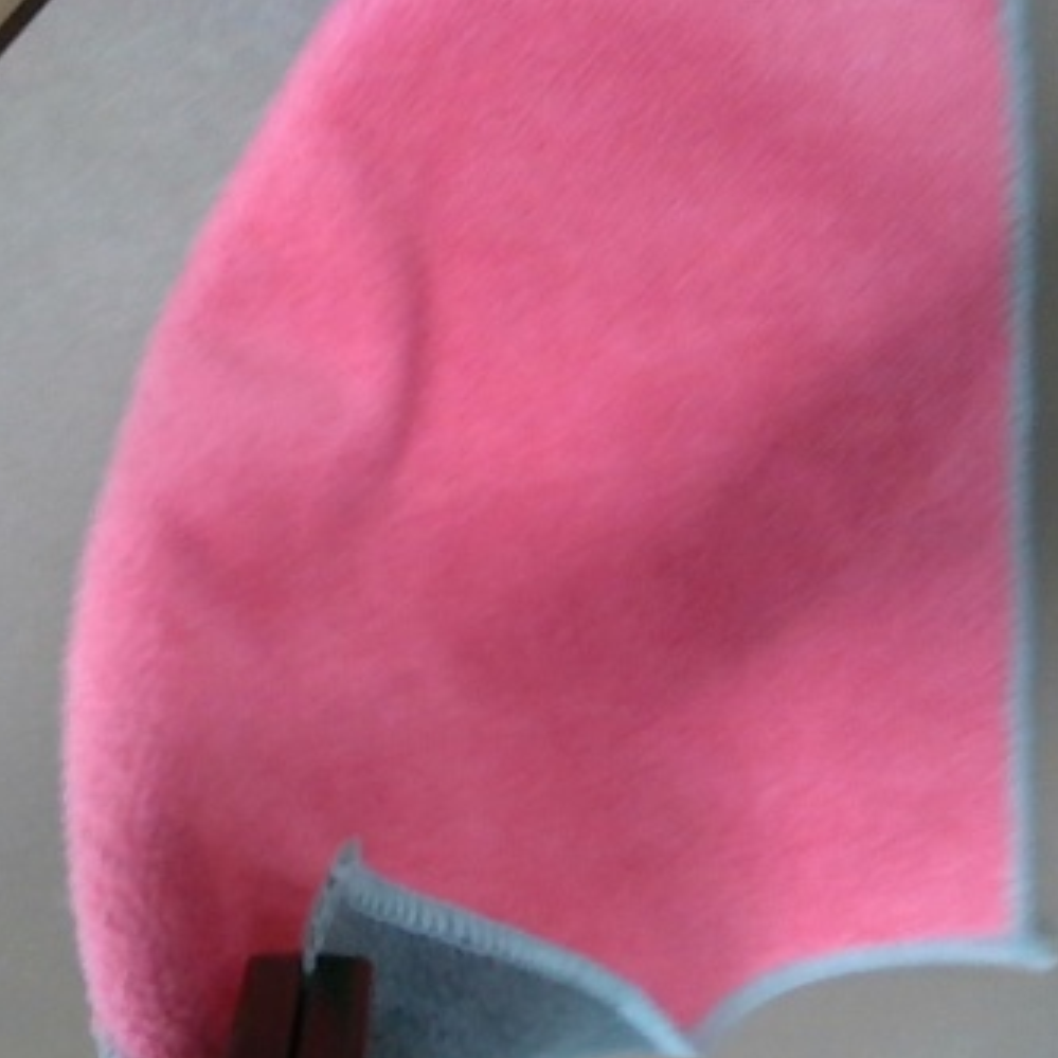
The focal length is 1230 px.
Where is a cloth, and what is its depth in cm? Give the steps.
Location: (608, 516)
Edges: (113, 468), (1024, 445)
Size in the image = √((1024 − 113)² + (468 − 445)²) = 911 px
Physical size ≈ 16.7 cm
Distance = focal length × physical size ÷ size in the image = 1230 × 16.7 ÷ 911 = 22.5 cm
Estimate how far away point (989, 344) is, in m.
0.222
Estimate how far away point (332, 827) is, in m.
0.189
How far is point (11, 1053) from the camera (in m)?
0.320
